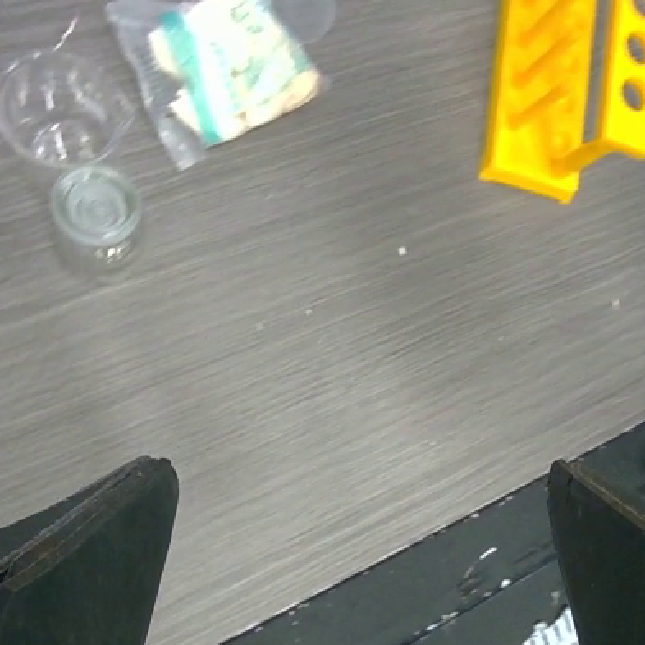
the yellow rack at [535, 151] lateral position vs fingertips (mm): right: 123
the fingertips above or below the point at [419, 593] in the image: above
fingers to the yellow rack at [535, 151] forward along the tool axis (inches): 14
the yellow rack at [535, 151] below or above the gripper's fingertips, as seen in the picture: above
